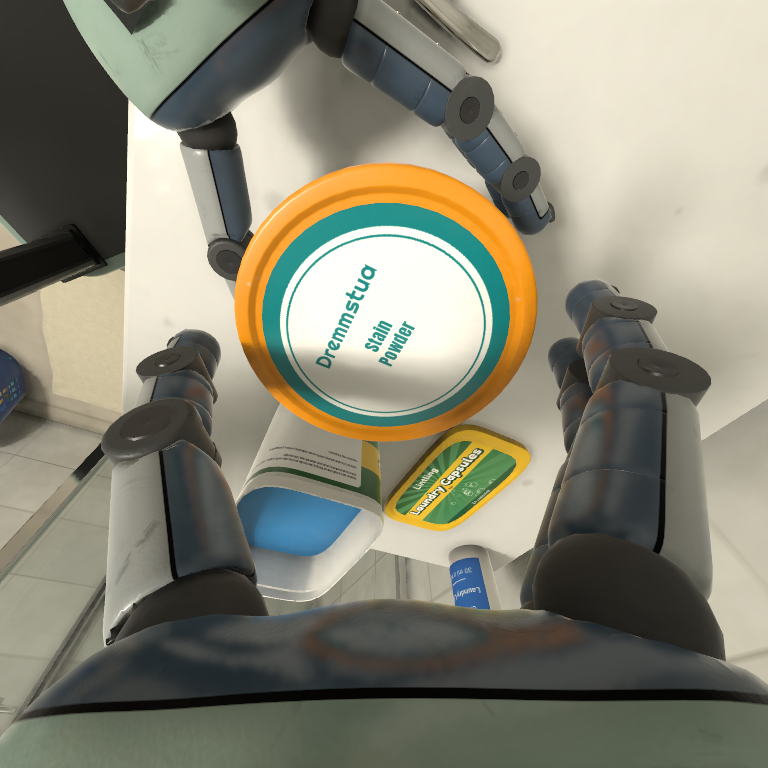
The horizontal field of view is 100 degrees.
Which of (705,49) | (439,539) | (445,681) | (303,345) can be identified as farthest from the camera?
(439,539)

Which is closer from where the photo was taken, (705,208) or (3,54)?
(705,208)

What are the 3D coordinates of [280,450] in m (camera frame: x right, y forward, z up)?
(-0.071, 0.220, -0.045)

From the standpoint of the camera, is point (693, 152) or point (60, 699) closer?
point (60, 699)

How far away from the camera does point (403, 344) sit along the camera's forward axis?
123 mm

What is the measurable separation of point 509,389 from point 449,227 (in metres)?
0.23

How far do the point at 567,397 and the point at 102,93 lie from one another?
960 millimetres

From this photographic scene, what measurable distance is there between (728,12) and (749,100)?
4.6 centimetres

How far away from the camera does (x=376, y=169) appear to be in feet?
0.29

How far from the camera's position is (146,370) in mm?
101

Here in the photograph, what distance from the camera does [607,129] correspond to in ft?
0.60

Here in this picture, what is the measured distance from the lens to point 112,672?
33 mm

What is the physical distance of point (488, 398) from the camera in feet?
0.45

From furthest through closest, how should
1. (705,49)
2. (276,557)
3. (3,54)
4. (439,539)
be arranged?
(3,54)
(439,539)
(276,557)
(705,49)

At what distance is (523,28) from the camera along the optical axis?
6.32 inches

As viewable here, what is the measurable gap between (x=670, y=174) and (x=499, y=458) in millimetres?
260

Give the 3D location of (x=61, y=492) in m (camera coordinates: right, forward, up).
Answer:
(-0.645, 0.645, -0.217)

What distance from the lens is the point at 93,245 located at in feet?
2.55

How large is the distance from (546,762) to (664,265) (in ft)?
0.99

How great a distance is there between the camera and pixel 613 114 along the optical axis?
0.18 m

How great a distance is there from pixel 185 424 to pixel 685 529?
0.309ft

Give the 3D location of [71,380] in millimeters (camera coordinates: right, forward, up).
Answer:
(-1291, 1334, 14)
